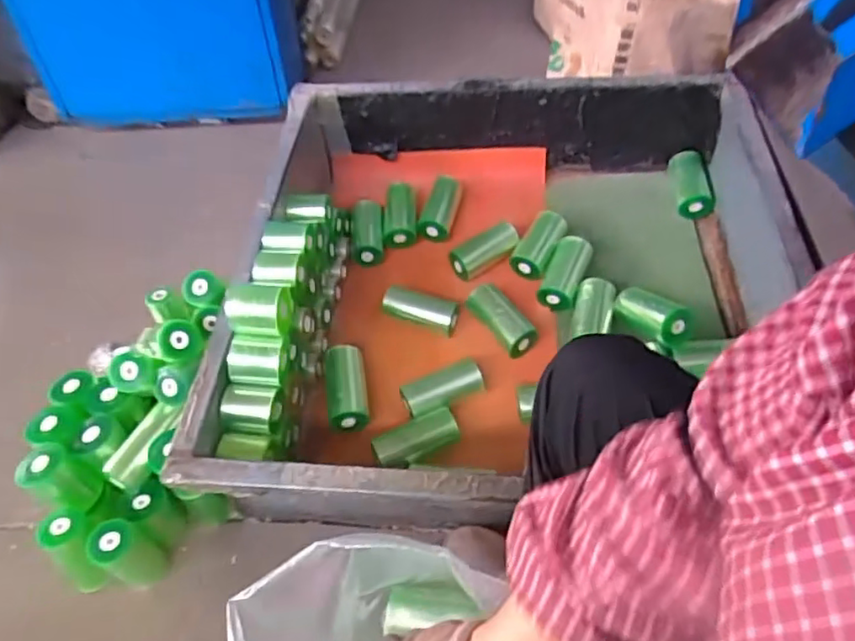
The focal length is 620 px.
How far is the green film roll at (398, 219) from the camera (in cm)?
118.1
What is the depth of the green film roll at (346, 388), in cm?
94.8
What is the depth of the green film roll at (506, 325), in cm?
100.6
